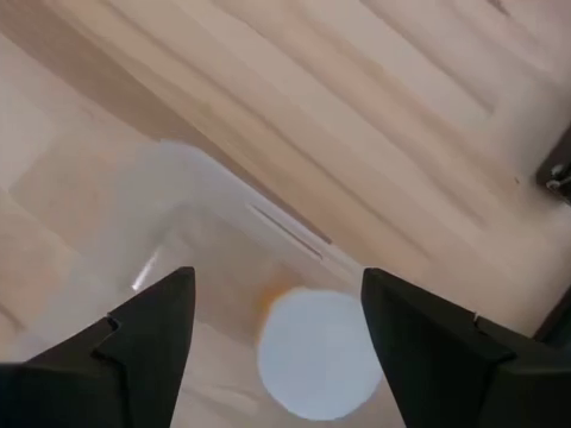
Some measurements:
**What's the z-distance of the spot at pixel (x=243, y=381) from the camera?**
203 millimeters.

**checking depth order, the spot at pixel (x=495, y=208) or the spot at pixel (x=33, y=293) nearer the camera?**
The spot at pixel (x=33, y=293).

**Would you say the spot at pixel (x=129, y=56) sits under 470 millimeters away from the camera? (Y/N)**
Y.

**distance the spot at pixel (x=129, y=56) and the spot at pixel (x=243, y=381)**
190 millimeters.

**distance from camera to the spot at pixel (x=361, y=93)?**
223 millimeters.

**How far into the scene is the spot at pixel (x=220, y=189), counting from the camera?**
210 millimeters.

